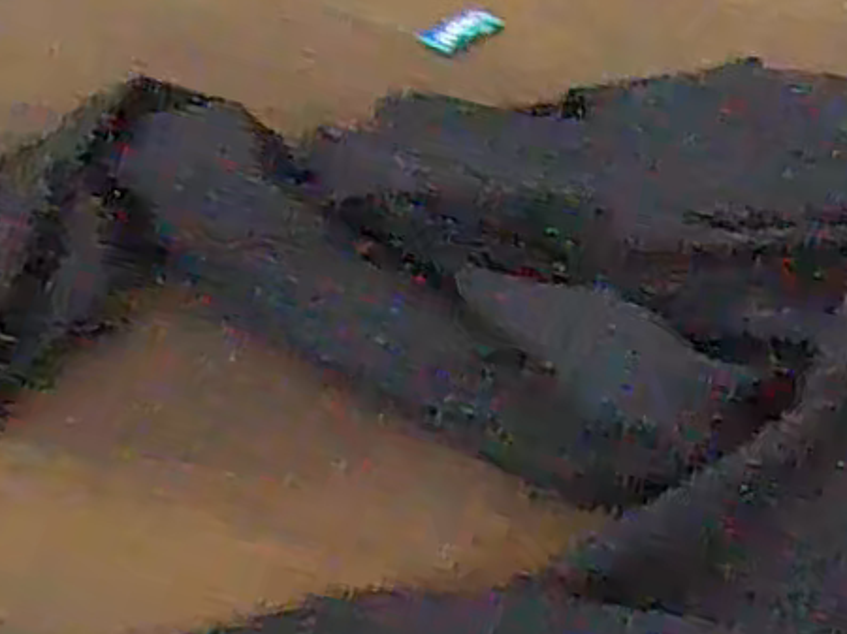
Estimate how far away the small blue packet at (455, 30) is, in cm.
61.2
